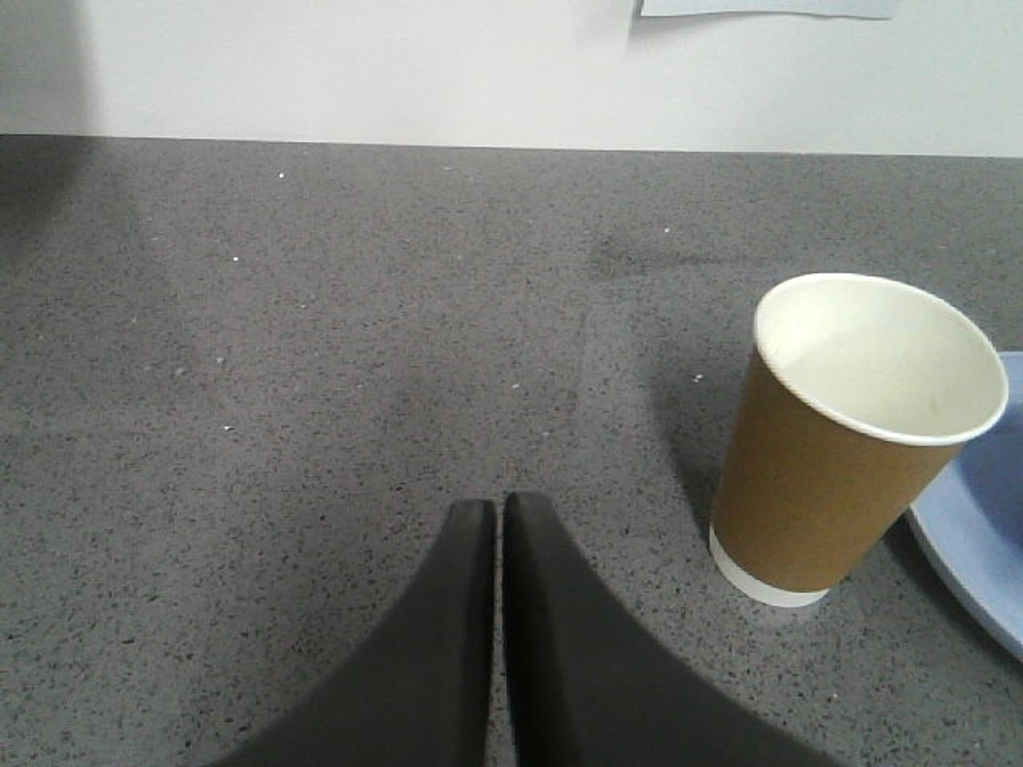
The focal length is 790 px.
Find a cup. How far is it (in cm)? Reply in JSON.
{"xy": [871, 379], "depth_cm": 33.1}
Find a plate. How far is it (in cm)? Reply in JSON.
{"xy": [967, 515], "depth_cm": 38.1}
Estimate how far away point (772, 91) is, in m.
0.62
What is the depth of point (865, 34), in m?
0.60
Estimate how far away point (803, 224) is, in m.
0.58
